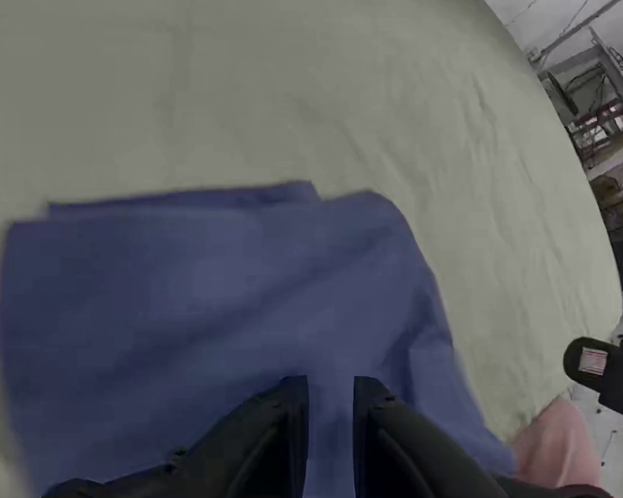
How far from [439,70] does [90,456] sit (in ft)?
1.48

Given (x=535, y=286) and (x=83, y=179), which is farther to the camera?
(x=535, y=286)

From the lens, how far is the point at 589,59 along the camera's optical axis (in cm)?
98.3

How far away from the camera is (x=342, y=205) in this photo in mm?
193

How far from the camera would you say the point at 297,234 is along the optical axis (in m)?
0.17

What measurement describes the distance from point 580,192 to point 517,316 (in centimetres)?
49.5

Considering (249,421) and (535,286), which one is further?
(535,286)

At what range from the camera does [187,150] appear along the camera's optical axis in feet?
0.53

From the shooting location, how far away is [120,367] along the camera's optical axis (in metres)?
0.12

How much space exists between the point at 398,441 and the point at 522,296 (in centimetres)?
27.8

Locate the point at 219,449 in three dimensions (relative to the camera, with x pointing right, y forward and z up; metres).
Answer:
(-0.023, 0.067, -0.048)

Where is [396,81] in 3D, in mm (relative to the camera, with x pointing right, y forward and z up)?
(78, 273, 158)

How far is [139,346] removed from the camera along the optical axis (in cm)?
12.1

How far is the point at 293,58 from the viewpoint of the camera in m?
0.22

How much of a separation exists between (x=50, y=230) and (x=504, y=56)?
31.48 inches

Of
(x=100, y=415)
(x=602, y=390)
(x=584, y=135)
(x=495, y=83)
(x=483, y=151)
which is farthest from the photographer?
(x=584, y=135)

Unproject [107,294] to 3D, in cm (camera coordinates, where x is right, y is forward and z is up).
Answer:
(-8.6, 12.1, -2.0)

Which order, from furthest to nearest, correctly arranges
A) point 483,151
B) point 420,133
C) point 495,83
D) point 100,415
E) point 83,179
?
point 495,83, point 483,151, point 420,133, point 83,179, point 100,415

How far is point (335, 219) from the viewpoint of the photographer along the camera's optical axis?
7.28 inches

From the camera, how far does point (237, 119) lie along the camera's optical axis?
7.14 inches

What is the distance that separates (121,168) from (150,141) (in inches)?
0.86

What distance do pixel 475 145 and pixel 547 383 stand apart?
0.893ft

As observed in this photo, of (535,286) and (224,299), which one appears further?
(535,286)
